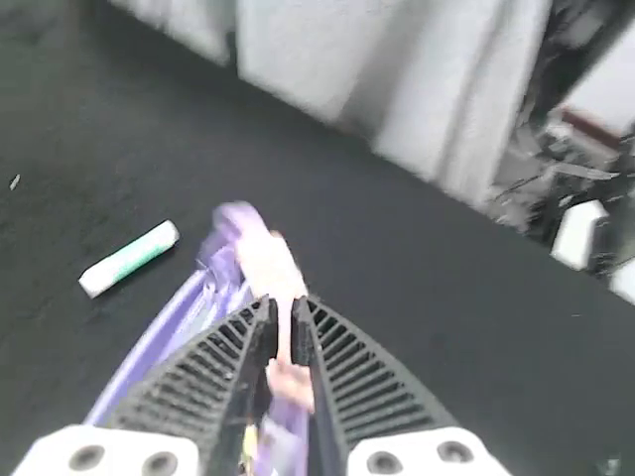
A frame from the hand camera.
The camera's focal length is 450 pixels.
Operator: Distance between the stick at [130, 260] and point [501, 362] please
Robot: Around 0.349 m.
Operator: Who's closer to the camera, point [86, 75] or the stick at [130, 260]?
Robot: The stick at [130, 260].
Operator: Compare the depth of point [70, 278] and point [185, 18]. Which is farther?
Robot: Point [185, 18], I'd say.
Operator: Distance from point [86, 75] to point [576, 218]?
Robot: They're about 1.254 m apart.
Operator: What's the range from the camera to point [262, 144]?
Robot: 0.512 m, roughly.
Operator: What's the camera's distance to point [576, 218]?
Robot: Looks like 1.262 m.
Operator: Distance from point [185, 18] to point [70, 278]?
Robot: Around 0.351 m.
